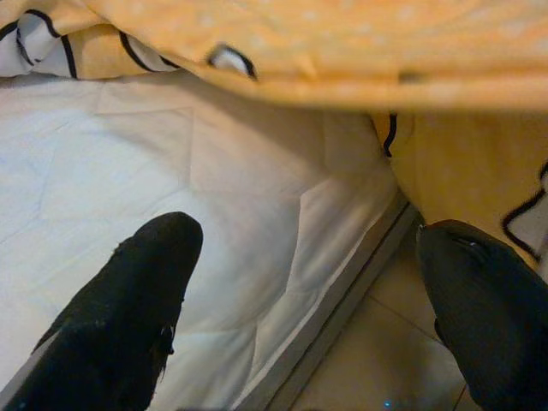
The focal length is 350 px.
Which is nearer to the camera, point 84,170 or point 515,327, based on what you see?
point 515,327

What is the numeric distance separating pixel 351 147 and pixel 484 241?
23.5cm

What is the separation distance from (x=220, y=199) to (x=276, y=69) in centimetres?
11.4

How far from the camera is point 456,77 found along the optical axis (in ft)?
0.426

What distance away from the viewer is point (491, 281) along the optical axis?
0.232 ft

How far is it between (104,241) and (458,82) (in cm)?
23.9

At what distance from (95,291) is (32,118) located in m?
0.324

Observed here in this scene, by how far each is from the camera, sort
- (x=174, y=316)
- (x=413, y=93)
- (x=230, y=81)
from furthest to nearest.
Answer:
1. (x=230, y=81)
2. (x=413, y=93)
3. (x=174, y=316)

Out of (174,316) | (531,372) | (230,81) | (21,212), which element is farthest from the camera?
(21,212)

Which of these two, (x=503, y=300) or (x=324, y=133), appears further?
(x=324, y=133)

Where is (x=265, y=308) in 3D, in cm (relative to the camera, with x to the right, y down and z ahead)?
(-0.9, 8.2, 28.2)

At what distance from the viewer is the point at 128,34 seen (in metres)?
0.262

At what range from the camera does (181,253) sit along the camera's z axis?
0.088 m

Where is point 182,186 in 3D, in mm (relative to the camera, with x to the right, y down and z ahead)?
(-72, -16, 266)

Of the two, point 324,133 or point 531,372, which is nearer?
point 531,372

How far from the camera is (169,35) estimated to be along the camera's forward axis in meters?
0.247

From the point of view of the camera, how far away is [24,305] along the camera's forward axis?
236mm

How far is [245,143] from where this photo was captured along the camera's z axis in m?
0.279

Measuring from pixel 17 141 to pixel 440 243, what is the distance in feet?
1.142

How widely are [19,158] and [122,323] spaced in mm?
305

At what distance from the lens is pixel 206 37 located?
236 mm

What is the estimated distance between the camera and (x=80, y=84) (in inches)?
12.77

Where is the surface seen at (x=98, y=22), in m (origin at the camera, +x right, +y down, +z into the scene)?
(-0.148, -0.153, 0.287)
